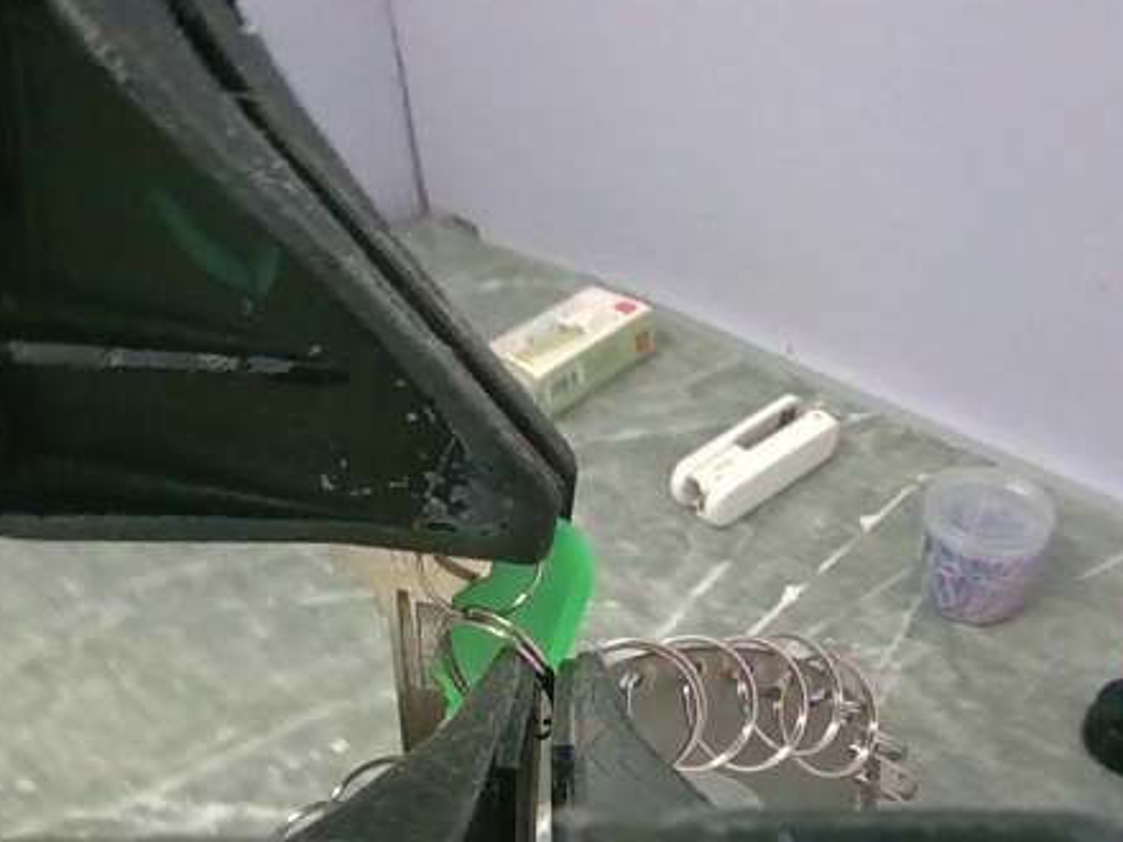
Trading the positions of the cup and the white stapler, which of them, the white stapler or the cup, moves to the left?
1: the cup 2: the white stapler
1
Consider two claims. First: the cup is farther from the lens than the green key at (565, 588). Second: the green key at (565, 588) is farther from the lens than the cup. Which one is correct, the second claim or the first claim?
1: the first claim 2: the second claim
1
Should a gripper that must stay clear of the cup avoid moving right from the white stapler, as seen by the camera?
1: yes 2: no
1
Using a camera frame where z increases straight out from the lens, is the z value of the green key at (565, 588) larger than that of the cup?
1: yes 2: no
2
